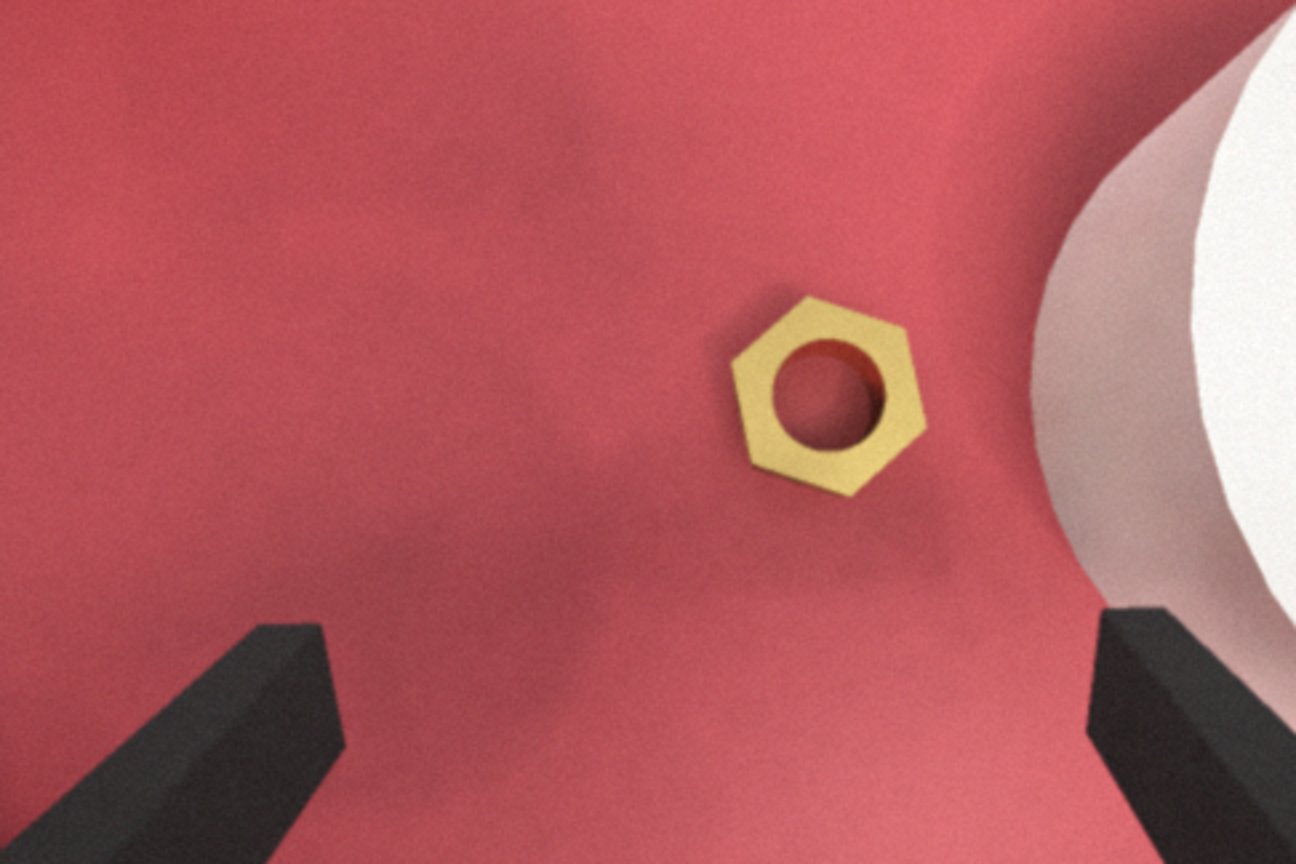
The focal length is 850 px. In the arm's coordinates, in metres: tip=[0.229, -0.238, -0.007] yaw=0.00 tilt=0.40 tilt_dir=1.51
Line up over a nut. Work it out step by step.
Nut: pixel (865, 358)
Spot straight below the gripper: (718, 626)
Error right in the image ~ 0.023 m
Error up in the image ~ 0.039 m
Image right, in the arm's axes = (cos(yaw), sin(yaw)) = (cos(0.00), sin(0.00)) = (1.000, 0.000)
Image up, in the arm's axes = (-sin(yaw), cos(yaw)) = (0.000, 1.000)
Move = error right * image right + error up * image up = 0.023 * (1.000, 0.000) + 0.039 * (0.000, 1.000) = (0.023, 0.039) m
Goal = tip + move = (0.229, -0.238) + (0.023, 0.039) = (0.252, -0.199) m
Distance to move = sqrt(0.023**2 + 0.039**2) = 0.045 m
Already lined up (within 0.02 m)? 0.045 >= 0.02, so no
